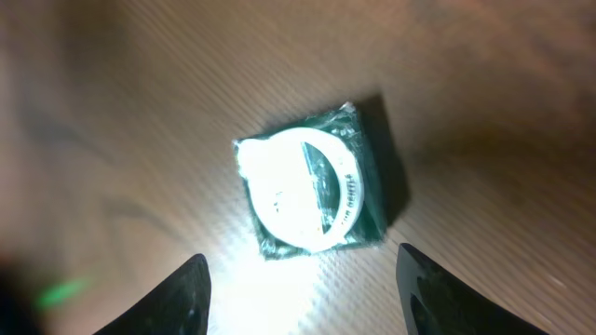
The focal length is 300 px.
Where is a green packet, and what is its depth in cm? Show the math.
Pixel: (307, 168)
Edges: (248, 204), (376, 169)
Apparent size = √((376 - 248)² + (204 - 169)²) = 133 px
True size ≈ 6.2 cm
Distance = focal length × true size / apparent size = 300 × 6.2 / 133 = 14.0 cm
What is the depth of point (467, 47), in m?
0.129
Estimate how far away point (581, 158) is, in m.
0.119
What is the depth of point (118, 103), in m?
0.206
